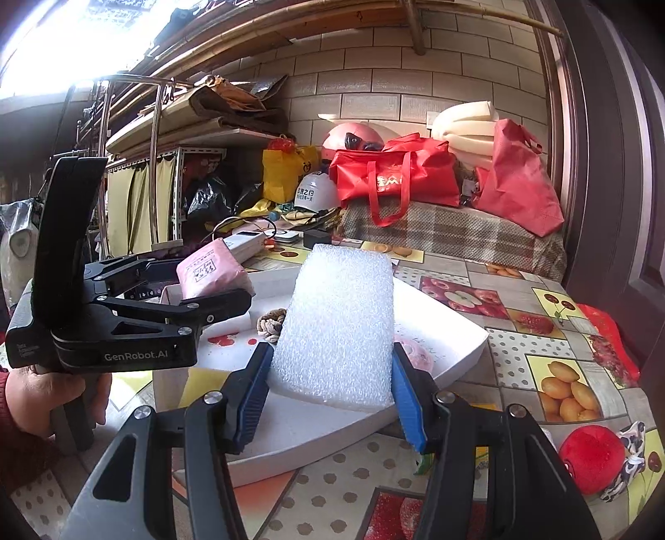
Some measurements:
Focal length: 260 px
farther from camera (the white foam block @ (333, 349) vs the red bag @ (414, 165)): red bag
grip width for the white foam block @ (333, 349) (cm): 5.1
